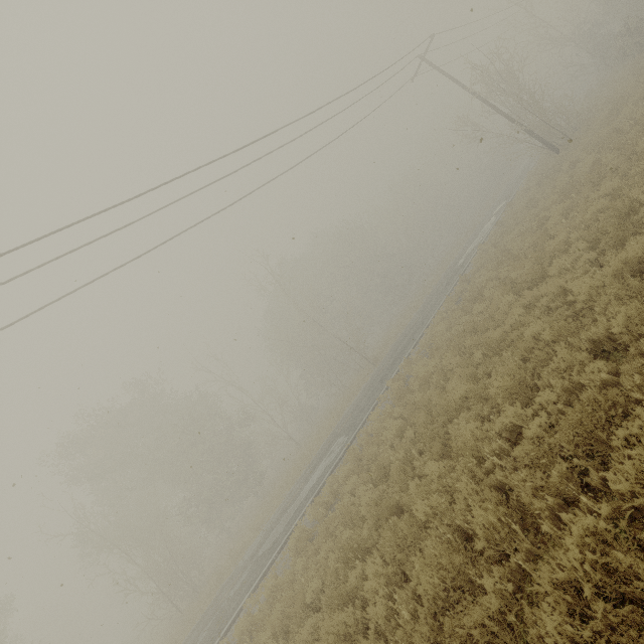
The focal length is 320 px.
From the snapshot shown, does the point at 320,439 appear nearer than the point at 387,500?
No

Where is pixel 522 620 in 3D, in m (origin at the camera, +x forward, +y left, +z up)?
(3.80, -2.37, -3.52)

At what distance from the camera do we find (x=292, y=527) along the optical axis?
14.2 metres

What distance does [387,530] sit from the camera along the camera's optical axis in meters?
6.54

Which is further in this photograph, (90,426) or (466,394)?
(90,426)

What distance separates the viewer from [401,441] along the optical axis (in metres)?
9.82

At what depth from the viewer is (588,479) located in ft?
13.5

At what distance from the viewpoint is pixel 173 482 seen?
28.0 metres

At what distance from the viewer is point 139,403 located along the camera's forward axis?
3119 cm

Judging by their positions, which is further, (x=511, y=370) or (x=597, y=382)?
(x=511, y=370)

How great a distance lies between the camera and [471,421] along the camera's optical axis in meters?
7.09

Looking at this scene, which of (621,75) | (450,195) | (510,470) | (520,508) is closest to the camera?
(520,508)

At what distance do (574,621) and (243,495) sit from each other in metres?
32.6

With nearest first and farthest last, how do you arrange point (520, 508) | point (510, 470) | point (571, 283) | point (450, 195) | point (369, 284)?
point (520, 508), point (510, 470), point (571, 283), point (369, 284), point (450, 195)

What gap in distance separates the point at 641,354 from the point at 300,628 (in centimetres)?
813
